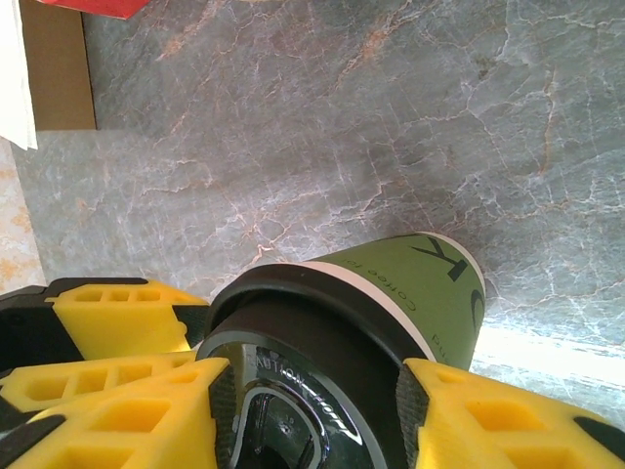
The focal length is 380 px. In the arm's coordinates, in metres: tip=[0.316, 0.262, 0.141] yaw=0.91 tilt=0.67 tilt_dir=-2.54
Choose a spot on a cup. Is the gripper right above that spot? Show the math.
Cup: pixel (420, 283)
Spot straight below the gripper: (331, 363)
Error right in the image ≈ 0.002 m
Error up in the image ≈ 0.005 m
Image right, in the arm's axes = (cos(yaw), sin(yaw)) = (cos(0.91), sin(0.91)) = (0.614, 0.790)
Image up, in the arm's axes = (-sin(yaw), cos(yaw)) = (-0.790, 0.614)
Move = error right × image right + error up × image up = 0.002 × (0.614, 0.790) + 0.005 × (-0.790, 0.614) = (-0.003, 0.005) m
Goal = tip + move = (0.316, 0.262) + (-0.003, 0.005) = (0.313, 0.267) m
Distance to move = √((-0.003)² + 0.005²) = 0.006 m
Lined up (within 0.02 m)? 0.006 < 0.02, so yes
